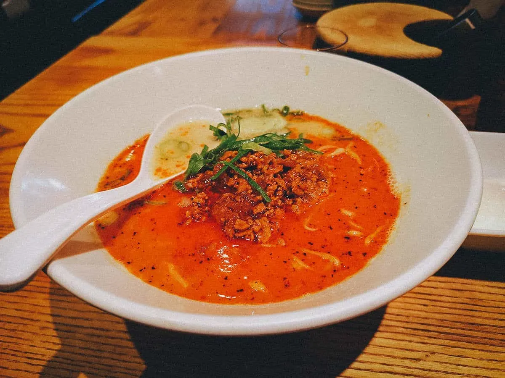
Prompt: Distance of the ground meat topping seen at 247,203 from the lens, in centimeters? A rough figure will do.
Response: 23 centimetres.

Prompt: distance camera the ramen soup seen at 254,209
Measure in centimeters. A rough figure will do.
Response: 23 centimetres.

Prompt: the depth at point 267,98, in centimeters? A rough figure will do.
Response: 31 centimetres.

Prompt: Please report the distance between the lens and point 264,143. Measure in centimeters. A rough figure will do.
Response: 27 centimetres.

Prompt: How much is the distance from the ground meat topping seen at 247,203 to point 267,98, in centimeters? A rough figure will do.
Response: 11 centimetres.

Prompt: What's the z-distance of point 276,93 from the camera, in centimeters? A rough figure will do.
Response: 31 centimetres.

Prompt: What distance separates point 304,315 from the camera, in centimeters? A rough figure will do.
Response: 14 centimetres.

